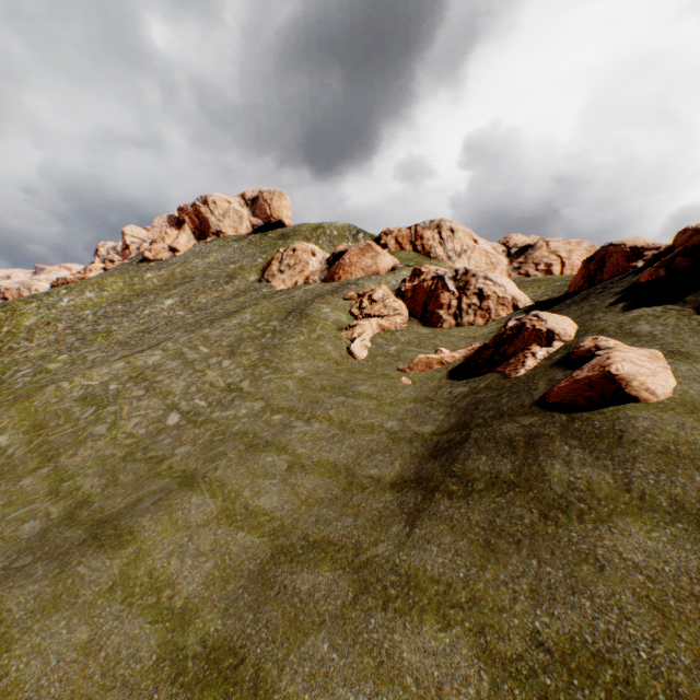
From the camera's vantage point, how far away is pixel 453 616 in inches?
272

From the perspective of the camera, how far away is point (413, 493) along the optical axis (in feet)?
34.3

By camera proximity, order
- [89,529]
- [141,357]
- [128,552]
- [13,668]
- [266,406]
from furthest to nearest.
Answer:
[141,357] > [266,406] > [89,529] > [128,552] > [13,668]

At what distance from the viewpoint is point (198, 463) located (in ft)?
51.2

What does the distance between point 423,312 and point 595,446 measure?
25.6 m

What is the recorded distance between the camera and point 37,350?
130 ft

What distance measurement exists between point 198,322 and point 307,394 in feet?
72.0

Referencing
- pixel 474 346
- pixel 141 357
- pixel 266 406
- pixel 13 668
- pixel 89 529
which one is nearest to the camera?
pixel 13 668

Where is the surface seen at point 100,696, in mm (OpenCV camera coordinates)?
(-5037, 6978, 7055)

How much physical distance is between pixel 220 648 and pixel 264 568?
6.59 feet

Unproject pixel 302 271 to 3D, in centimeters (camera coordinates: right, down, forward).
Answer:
(-669, -1099, 4919)

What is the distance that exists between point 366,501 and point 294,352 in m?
17.2

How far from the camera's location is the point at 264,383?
917 inches

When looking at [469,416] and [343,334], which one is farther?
[343,334]

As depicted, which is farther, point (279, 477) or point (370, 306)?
point (370, 306)

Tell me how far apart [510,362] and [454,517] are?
32.7ft

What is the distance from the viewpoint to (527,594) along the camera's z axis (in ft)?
22.4

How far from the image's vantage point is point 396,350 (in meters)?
27.2

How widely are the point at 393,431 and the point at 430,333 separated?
55.9 ft

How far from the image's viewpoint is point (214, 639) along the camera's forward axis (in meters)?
7.81

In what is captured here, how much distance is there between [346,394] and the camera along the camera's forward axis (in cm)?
2050

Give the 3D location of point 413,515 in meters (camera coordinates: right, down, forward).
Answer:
(1.75, 4.52, 9.55)

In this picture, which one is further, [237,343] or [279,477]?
[237,343]
